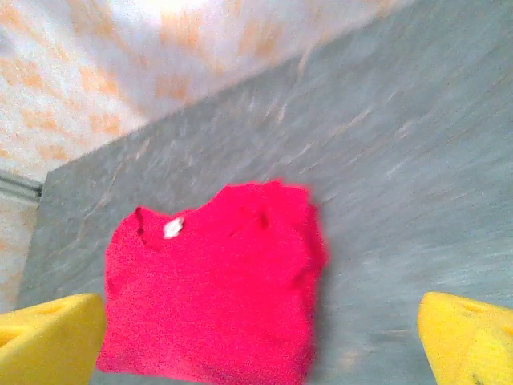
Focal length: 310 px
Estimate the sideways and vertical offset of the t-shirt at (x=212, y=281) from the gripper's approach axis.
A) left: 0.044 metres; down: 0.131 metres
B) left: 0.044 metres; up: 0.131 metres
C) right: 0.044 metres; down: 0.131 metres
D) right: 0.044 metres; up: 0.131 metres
A) left: 0.044 metres; down: 0.131 metres
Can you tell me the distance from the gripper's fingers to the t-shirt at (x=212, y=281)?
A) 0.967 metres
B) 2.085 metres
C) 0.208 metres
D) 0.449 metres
C) 0.208 metres
